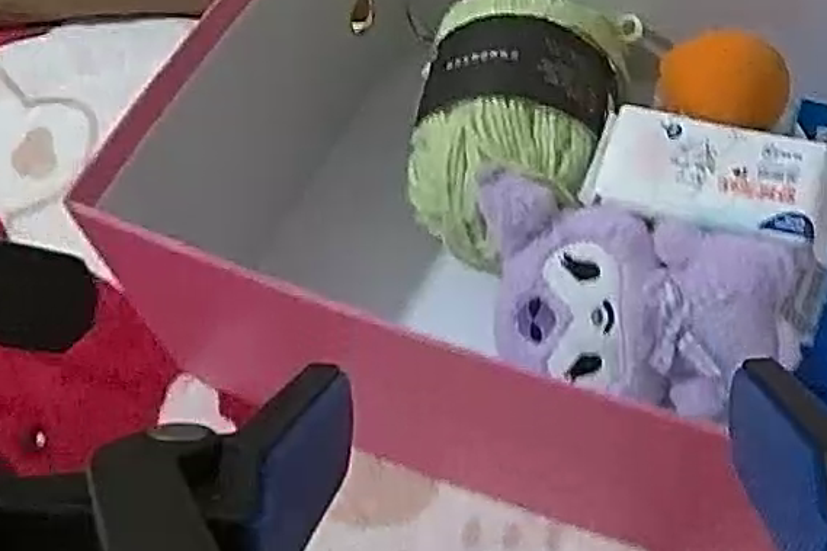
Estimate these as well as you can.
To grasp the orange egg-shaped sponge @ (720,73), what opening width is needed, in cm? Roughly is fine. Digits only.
4
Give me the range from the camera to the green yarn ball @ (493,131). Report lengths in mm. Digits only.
379
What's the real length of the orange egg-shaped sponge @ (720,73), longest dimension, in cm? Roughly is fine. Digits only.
5
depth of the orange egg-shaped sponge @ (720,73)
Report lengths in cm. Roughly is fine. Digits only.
39
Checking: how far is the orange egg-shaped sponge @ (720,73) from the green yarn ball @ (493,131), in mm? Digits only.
86
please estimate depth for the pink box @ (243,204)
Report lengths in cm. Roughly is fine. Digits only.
42
